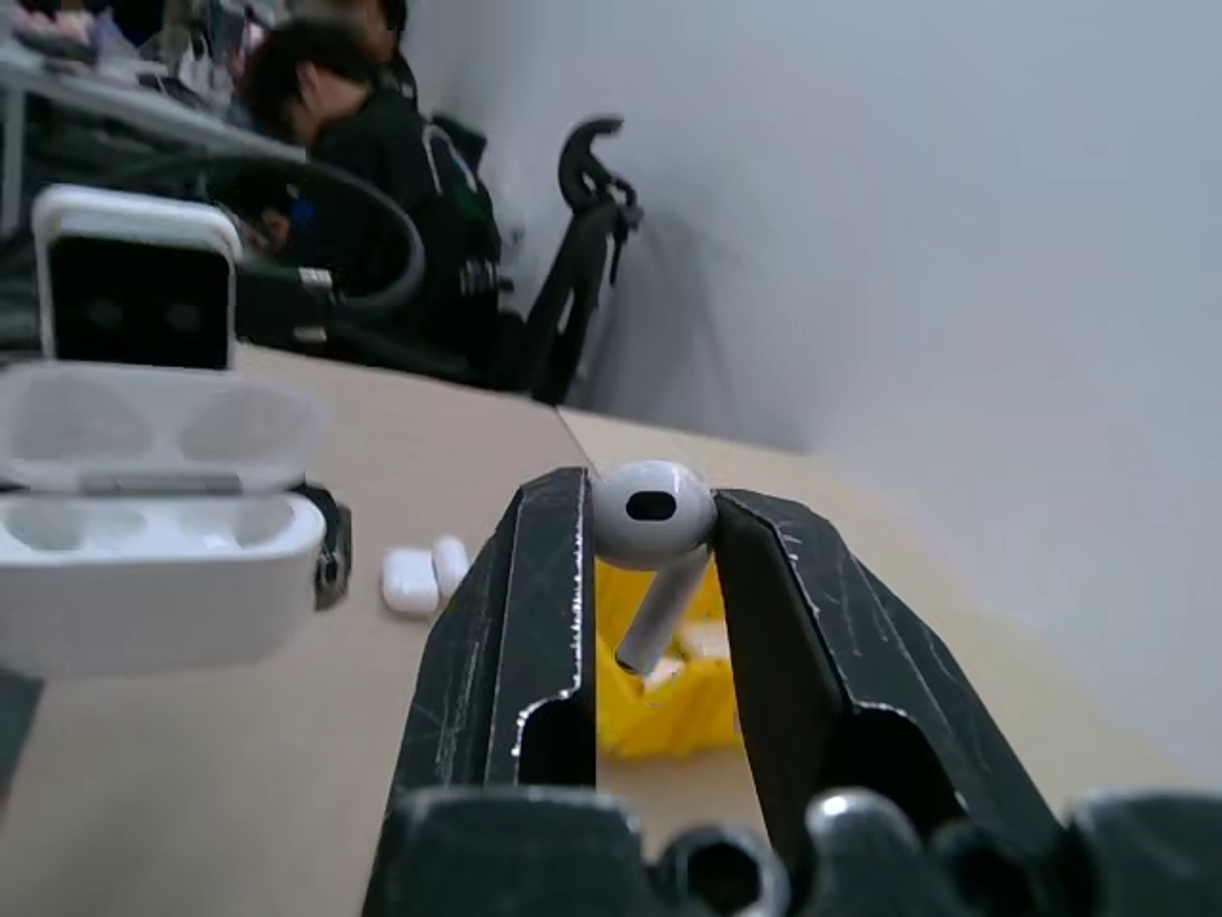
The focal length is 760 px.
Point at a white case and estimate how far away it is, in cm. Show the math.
Pixel: (159, 549)
Edges: (162, 369), (162, 667)
Apparent size = 667 - 369 = 298 px
Physical size ≈ 4.7 cm
Distance = focal length × physical size / apparent size = 760 × 4.7 / 298 = 12.0 cm
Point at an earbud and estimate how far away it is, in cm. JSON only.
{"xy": [655, 511], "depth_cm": 9.7}
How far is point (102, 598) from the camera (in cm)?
10.9
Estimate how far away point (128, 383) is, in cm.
11.7
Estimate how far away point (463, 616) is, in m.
0.066
